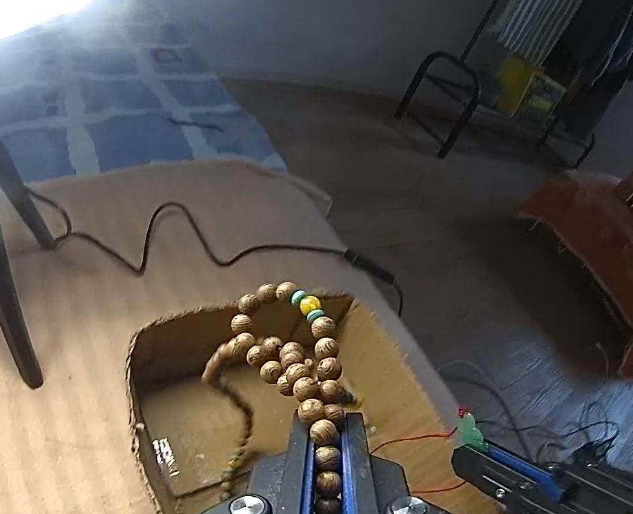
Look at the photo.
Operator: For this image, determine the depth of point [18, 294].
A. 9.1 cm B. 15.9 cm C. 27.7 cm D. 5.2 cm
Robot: C. 27.7 cm
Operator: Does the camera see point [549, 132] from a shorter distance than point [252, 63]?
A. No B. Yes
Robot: A. No
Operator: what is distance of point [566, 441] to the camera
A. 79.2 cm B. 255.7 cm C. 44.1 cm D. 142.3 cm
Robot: A. 79.2 cm
